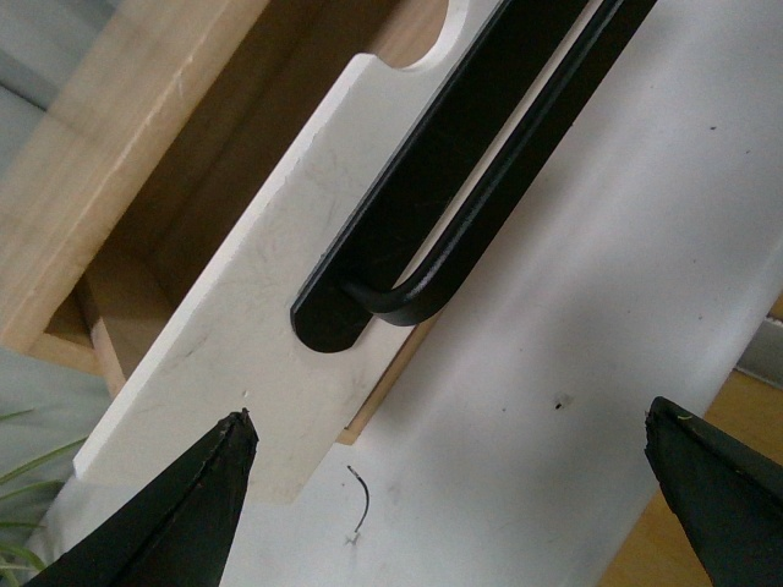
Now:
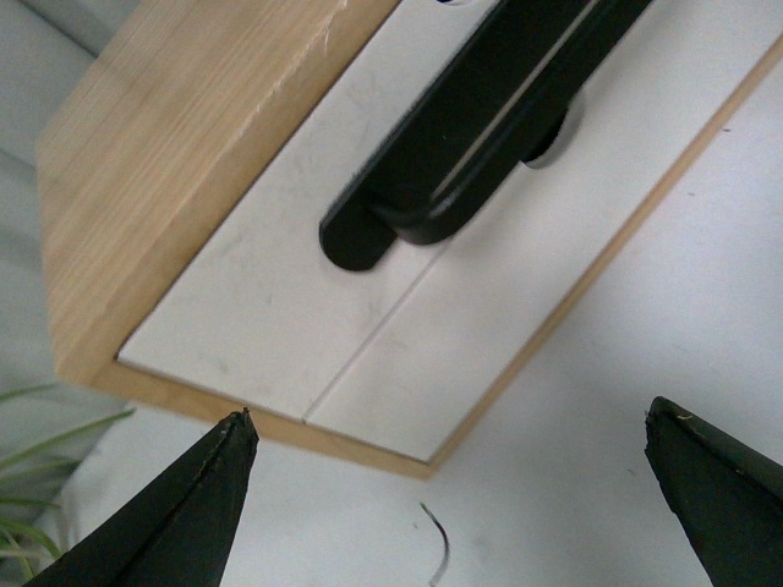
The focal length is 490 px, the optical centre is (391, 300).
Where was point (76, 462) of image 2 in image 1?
[59, 484]
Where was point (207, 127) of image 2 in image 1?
[105, 155]
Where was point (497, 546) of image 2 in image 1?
[406, 488]
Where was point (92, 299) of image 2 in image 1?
[26, 287]
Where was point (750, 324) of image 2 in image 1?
[586, 277]
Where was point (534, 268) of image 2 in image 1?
hidden
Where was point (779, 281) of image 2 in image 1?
[606, 240]
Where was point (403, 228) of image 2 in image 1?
moved
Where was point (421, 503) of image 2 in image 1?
[347, 465]
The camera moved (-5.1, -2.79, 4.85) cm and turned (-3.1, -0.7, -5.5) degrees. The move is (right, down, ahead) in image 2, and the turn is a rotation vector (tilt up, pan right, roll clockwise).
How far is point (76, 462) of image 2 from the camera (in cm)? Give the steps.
Match in image 1: (59, 484)
Lens distortion: small
Without the rotation = (59, 484) rotated by (3.1, 0.7, 5.5) degrees = (59, 422)
Disparity in y = 422 - 462 = -40 px
Pixels from centre = 422 - 300 = 122 px
Depth = (focal length · move down - pixels from centre · move ahead) / disparity = (490 · (-2.79) - 122 · 4.85) / (-40) = (-1367.1 - 591.7) / (-40) = -1958.8 / (-40) = 49.0 cm
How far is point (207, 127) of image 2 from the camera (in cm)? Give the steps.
Match in image 1: (105, 155)
Lens distortion: small
Without the rotation = (105, 155) rotated by (3.1, 0.7, 5.5) degrees = (124, 100)
Disparity in x = 124 - 207 = -83 px
Pixels from centre = 124 - 391 = -267 px
Depth = (focal length · move right - pixels from centre · move ahead) / disparity = (490 · (-5.1) - (-267) · 4.85) / (-83) = (-2499 - (-1294.95)) / (-83) = -1204.05 / (-83) = 14.5 cm
